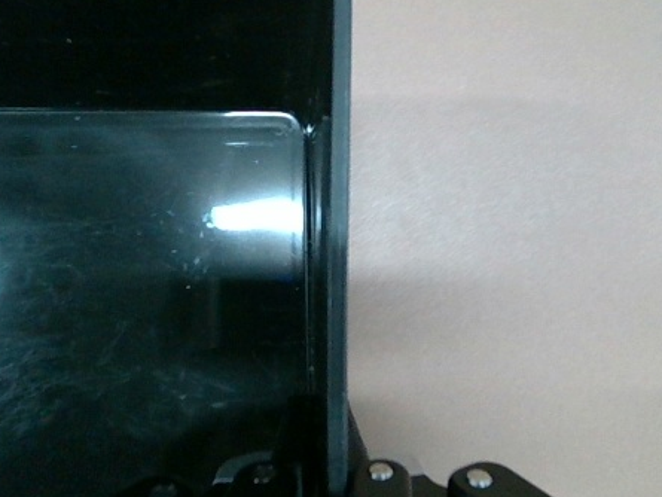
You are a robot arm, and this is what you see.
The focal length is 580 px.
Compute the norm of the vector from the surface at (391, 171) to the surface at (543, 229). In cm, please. 6.2 centimetres.
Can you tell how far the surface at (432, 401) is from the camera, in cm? 21.2 centimetres.
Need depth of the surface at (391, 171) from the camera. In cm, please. 21.2 centimetres.
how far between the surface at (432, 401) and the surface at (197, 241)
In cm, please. 10.2 centimetres.
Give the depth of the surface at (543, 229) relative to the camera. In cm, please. 21.3 centimetres.
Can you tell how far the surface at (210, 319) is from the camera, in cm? 20.6 centimetres.
